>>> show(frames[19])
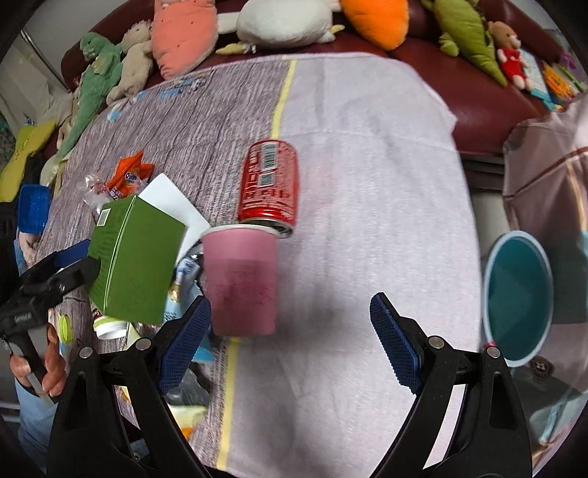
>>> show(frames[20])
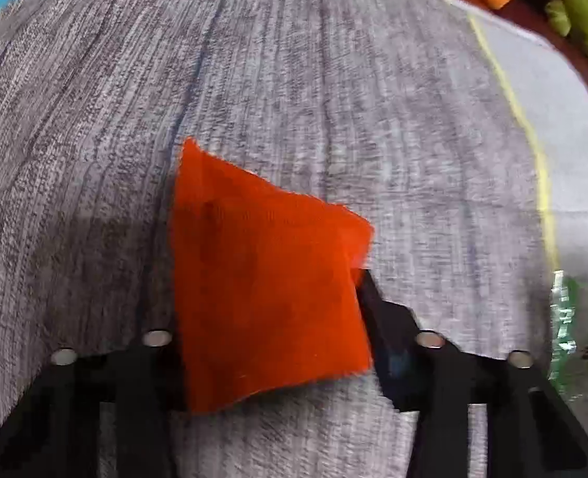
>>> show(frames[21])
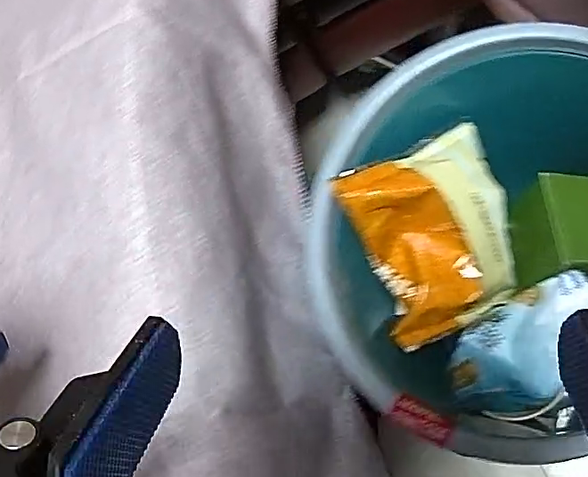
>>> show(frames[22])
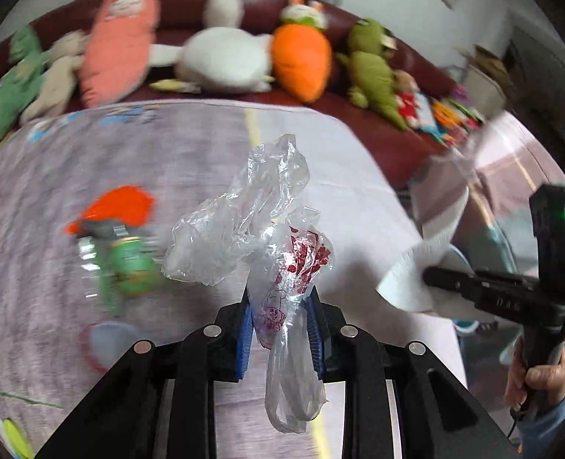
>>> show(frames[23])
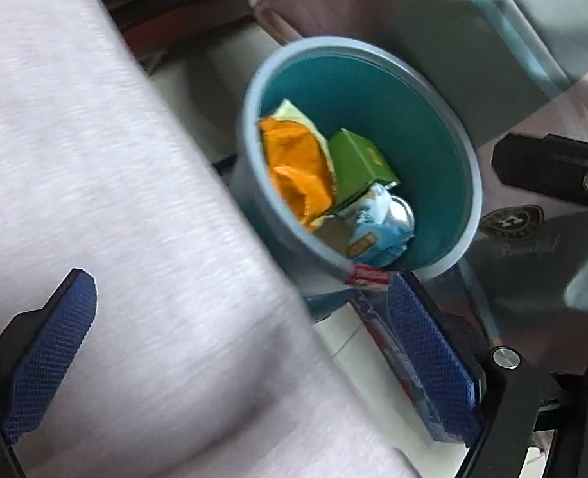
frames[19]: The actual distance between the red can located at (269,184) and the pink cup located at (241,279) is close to 3.5 in.
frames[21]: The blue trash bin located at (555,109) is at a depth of 12.1 in.
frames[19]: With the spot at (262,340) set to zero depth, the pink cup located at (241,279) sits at -1.2 in.
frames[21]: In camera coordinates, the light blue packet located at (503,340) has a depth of 9.9 in.
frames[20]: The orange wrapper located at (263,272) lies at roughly 3.6 in from the camera.
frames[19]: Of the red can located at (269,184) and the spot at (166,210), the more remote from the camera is the spot at (166,210).
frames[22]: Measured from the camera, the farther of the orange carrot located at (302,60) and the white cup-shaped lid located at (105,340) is the orange carrot.
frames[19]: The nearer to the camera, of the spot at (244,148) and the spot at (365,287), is the spot at (365,287).
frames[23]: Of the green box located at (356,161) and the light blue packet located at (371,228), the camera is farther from the green box.
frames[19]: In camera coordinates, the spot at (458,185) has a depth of 8.9 in.
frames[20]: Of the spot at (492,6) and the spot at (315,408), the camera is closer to the spot at (315,408).
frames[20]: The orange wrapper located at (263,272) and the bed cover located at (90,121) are 5.2 in apart.
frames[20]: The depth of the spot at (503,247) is 6.4 in.
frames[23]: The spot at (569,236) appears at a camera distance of 13.1 in.
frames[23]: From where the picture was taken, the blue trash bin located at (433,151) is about 15.5 in away.
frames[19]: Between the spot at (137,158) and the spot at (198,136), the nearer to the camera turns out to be the spot at (137,158).
